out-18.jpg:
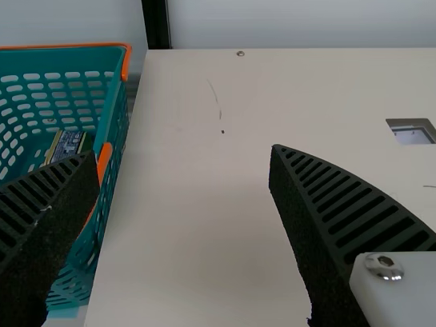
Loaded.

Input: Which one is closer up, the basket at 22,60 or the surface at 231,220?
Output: The surface at 231,220.
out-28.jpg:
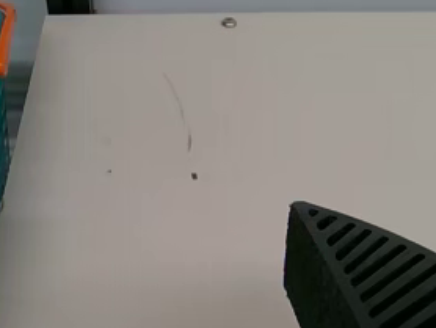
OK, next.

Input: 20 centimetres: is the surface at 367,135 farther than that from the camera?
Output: Yes.
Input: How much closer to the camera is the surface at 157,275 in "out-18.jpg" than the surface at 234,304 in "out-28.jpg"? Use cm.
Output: 5.4 centimetres.
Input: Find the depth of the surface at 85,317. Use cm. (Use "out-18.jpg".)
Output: 27.0 centimetres.
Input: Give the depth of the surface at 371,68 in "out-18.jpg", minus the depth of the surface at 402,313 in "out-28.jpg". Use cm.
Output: 43.7 centimetres.
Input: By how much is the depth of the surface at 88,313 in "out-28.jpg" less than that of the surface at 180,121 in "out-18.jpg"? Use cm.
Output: 9.8 centimetres.
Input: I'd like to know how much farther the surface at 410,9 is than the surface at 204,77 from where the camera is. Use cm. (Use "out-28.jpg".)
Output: 15.0 centimetres.
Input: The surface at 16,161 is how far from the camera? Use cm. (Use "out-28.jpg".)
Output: 42.7 centimetres.
